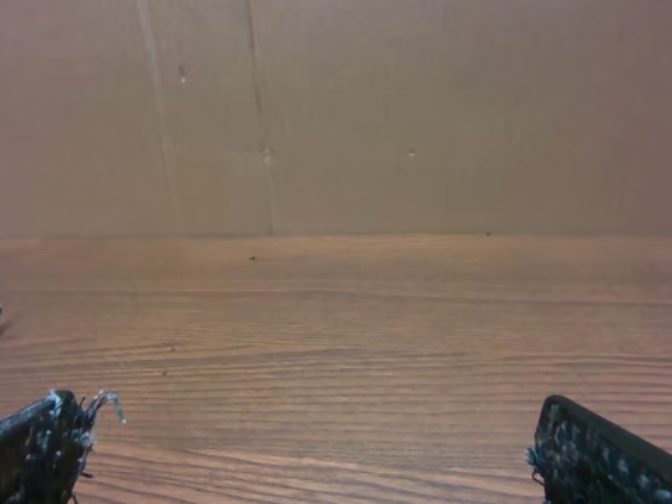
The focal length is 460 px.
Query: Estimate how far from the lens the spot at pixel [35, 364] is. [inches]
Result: About 16.3 inches
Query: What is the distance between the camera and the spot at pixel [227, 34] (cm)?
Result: About 55.2 centimetres
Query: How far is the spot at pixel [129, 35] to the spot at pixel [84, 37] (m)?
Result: About 0.064 metres
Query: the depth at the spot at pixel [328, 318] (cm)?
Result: About 45.8 centimetres
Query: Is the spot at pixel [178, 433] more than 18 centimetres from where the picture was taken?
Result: Yes
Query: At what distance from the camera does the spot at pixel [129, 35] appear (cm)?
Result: About 56.6 centimetres
